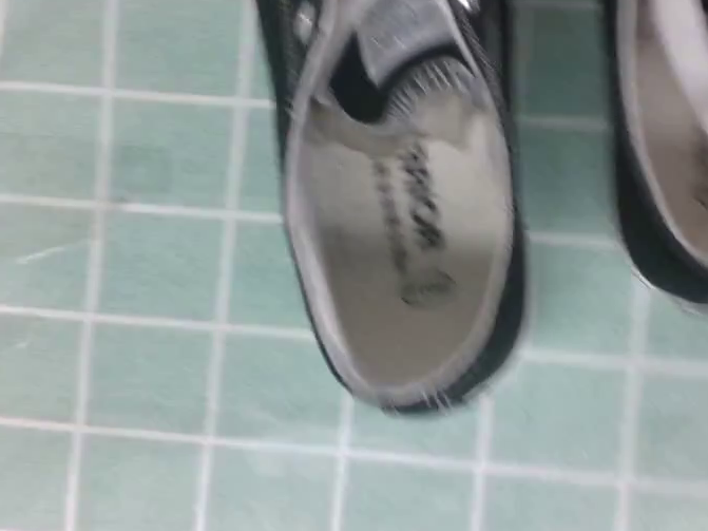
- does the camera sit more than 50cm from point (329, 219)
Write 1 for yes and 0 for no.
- 0
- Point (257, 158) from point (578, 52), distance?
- About 11.3cm
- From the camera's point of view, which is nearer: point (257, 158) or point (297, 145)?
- Point (297, 145)
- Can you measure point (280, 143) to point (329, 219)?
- About 3.3cm
